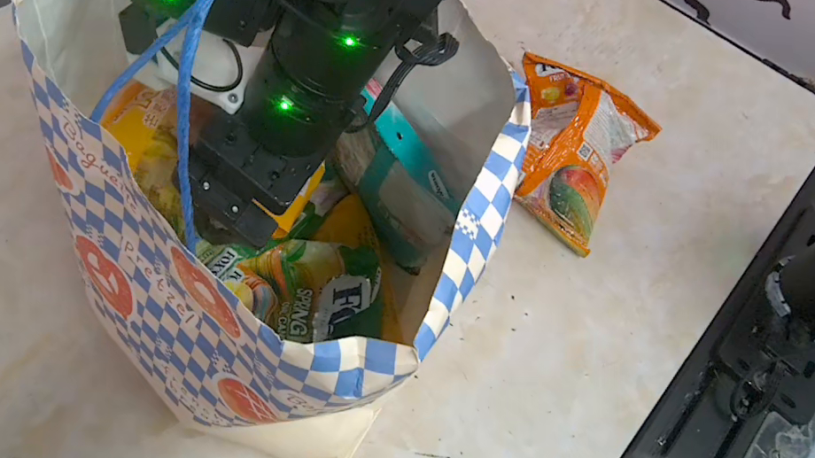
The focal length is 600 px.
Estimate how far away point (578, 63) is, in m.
0.64
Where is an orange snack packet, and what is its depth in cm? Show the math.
Position in the image: (586, 122)
Endpoints: (526, 206), (599, 80)
Size in the image = sqrt((599 - 526)^2 + (206 - 80)^2) = 146 px
Real size ≈ 12.1 cm
Distance from the camera = focal length * real size / size in the image = 600 * 12.1 / 146 = 49.7 cm
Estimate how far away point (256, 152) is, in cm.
34.1
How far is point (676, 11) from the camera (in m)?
0.69
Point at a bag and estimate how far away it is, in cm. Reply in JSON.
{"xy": [279, 395], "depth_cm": 26.2}
